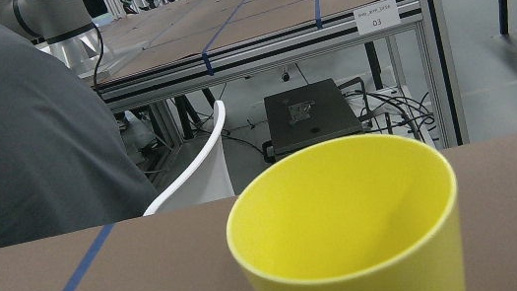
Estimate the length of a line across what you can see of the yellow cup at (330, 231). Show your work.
Real size: about 8.2 cm
Edge pixels: (226, 231), (459, 231)
Size in the image = 459 - 226 = 233 px
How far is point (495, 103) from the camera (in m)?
2.005
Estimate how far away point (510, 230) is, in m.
0.232
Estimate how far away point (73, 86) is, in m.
0.744
